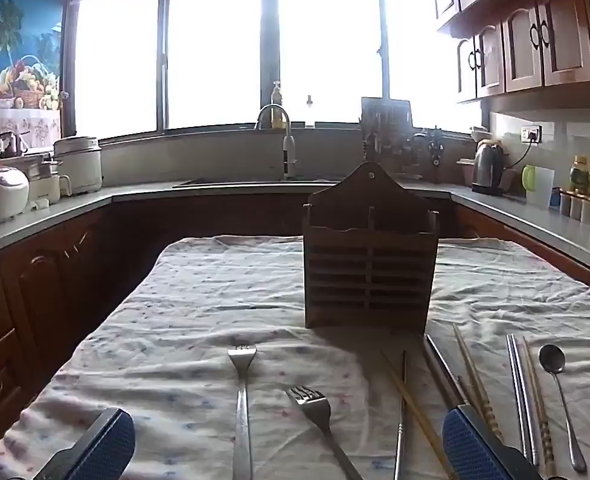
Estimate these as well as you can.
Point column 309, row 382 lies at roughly 12.4 inches from the camera.
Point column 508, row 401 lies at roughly 10.7 inches from the camera.
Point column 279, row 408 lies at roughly 10.9 inches from the camera.
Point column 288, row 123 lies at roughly 71.8 inches from the camera.
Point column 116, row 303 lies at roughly 59.2 inches from the camera.
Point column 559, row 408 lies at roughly 9.9 inches from the camera.
